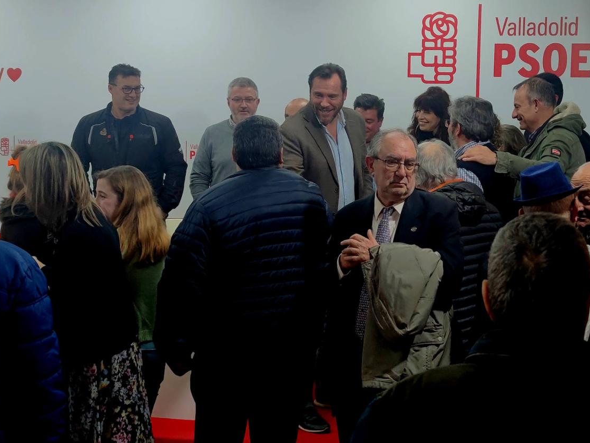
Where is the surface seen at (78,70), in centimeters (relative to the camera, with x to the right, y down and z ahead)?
(-178, -124, 574)

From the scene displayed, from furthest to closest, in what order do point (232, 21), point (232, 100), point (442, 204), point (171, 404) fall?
point (232, 21), point (232, 100), point (171, 404), point (442, 204)

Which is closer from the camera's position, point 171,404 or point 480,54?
point 171,404

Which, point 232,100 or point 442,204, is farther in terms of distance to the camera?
point 232,100

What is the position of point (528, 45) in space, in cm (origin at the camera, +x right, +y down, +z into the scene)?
(168, -127, 502)

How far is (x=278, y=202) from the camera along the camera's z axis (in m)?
2.32

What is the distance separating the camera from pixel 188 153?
223 inches

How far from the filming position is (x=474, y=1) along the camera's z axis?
16.7 ft

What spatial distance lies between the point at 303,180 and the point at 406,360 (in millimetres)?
701

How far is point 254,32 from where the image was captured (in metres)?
5.45

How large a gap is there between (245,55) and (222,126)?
1104mm

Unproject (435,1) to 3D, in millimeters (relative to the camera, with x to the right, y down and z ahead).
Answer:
(1041, -1630, 5168)

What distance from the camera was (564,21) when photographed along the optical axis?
16.3ft

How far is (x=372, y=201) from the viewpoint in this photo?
2.52 m

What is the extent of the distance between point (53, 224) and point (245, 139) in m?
0.70

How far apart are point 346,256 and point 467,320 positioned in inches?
24.1

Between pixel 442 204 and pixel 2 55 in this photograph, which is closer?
pixel 442 204

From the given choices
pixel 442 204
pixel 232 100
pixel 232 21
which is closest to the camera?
pixel 442 204

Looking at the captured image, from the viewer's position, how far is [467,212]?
101 inches

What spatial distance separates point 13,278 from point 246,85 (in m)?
2.98

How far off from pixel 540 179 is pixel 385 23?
3177mm

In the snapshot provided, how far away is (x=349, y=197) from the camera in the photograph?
3678mm

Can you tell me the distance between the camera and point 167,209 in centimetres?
477
